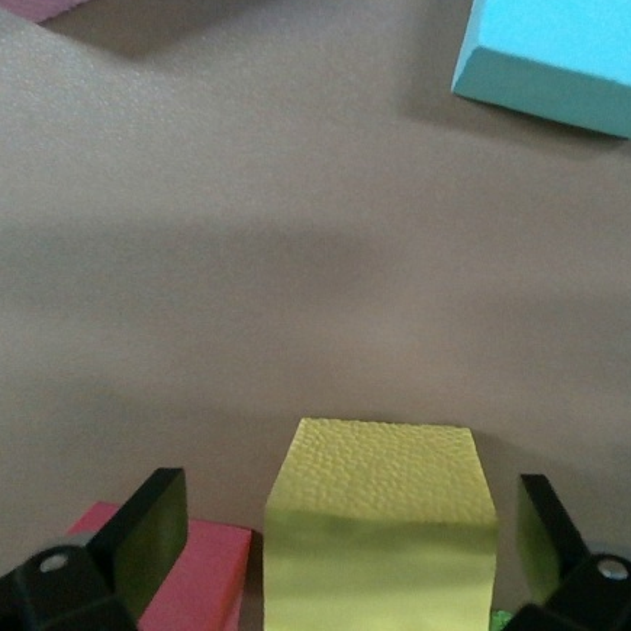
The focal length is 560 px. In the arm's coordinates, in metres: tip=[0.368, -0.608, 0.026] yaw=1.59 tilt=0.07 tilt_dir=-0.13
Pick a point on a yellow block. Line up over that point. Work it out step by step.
Yellow block: pixel (379, 525)
Where the gripper would land: (352, 501)
Gap right in the picture: about 0.009 m
Gap up in the picture: about 0.009 m (measured parallel to the ground, though from here the point appears below the landing spot)
Picture right, in the arm's axes = (cos(yaw), sin(yaw)) = (cos(1.59), sin(1.59)) = (-0.019, 1.000)
Picture up, in the arm's axes = (-sin(yaw), cos(yaw)) = (-1.000, -0.019)
Move = gap right * picture right + gap up * picture up = 0.009 * (-0.019, 1.000) + 0.009 * (-1.000, -0.019) = (-0.009, 0.009) m
Goal = tip + move = (0.368, -0.608) + (-0.009, 0.009) = (0.359, -0.599) m
Distance to move = sqrt((-0.009)^2 + 0.009^2) = 0.013 m
Lined up before moving (within 0.02 m)? 0.013 < 0.02, so yes
